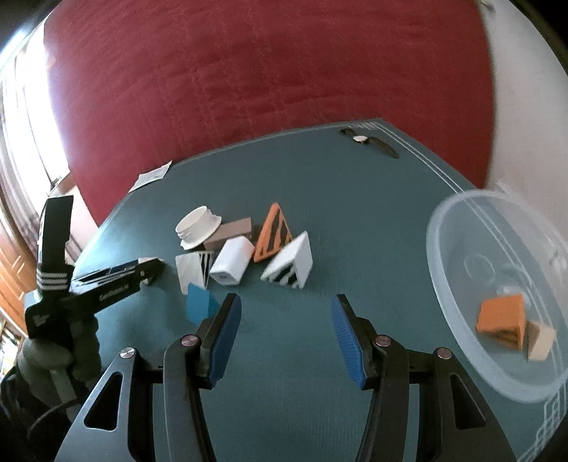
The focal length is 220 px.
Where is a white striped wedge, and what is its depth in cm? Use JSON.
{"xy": [289, 265], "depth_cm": 16.6}
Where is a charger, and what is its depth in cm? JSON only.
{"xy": [231, 265], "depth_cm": 19.2}
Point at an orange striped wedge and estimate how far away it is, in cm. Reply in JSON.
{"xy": [274, 233], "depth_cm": 20.1}
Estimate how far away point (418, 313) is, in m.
0.140
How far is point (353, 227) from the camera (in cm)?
22.6
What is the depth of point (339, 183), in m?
0.293
